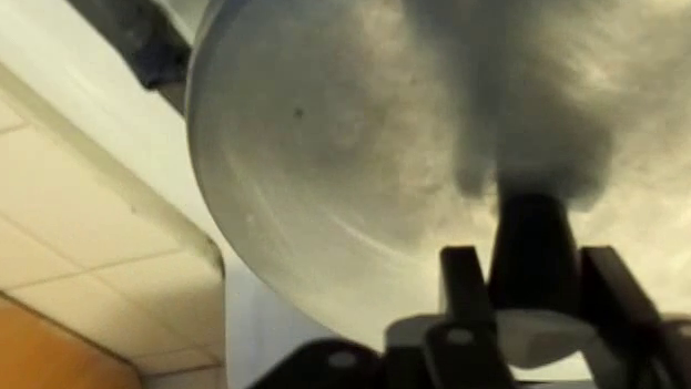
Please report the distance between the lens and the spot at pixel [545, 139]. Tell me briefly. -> The range from the camera to the spot at pixel [545, 139] is 156 mm.
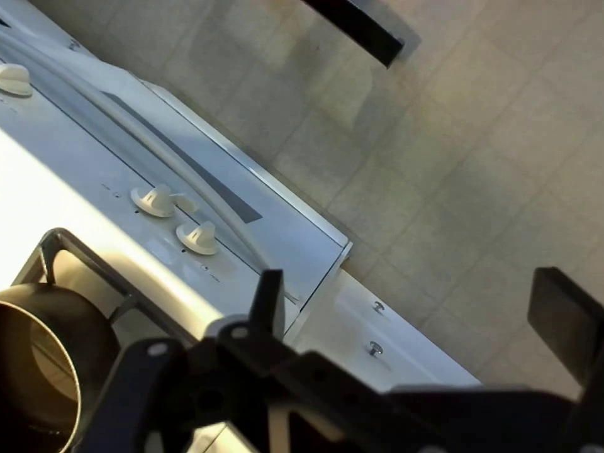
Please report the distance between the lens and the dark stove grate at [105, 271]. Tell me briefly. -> The range from the camera to the dark stove grate at [105, 271] is 545 mm.
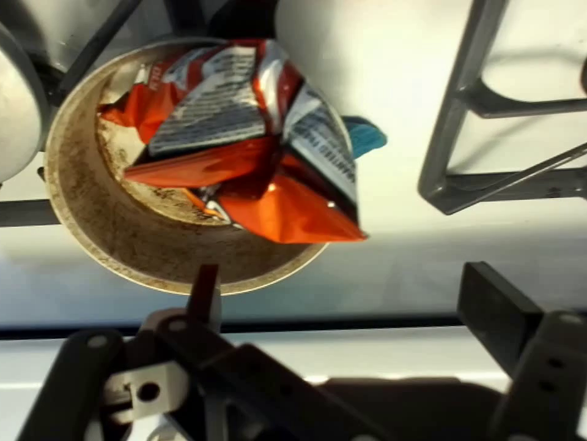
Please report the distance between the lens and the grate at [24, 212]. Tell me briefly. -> The range from the camera to the grate at [24, 212] is 382 mm.
